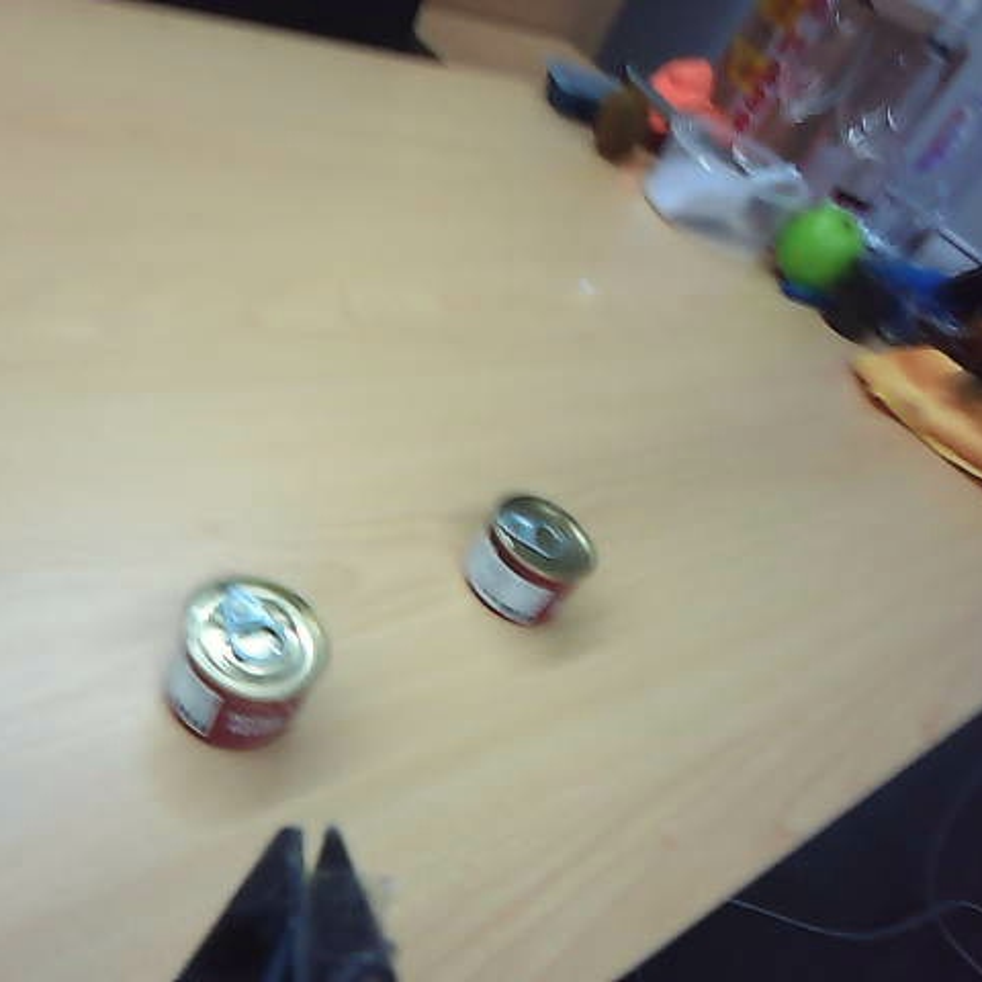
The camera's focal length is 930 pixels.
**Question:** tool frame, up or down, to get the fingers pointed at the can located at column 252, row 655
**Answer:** Down.

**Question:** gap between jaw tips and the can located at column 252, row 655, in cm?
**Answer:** About 24.3 cm.

